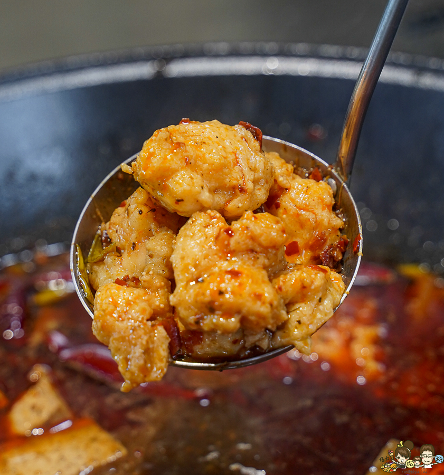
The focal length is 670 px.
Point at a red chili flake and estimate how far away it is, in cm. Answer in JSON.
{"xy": [172, 334], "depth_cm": 21.3}
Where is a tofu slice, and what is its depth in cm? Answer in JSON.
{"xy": [38, 405], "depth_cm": 31.6}
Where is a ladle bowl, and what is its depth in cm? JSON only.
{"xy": [127, 187], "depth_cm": 26.1}
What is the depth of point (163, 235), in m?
0.23
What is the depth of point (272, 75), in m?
0.38
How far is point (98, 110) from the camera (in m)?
0.38
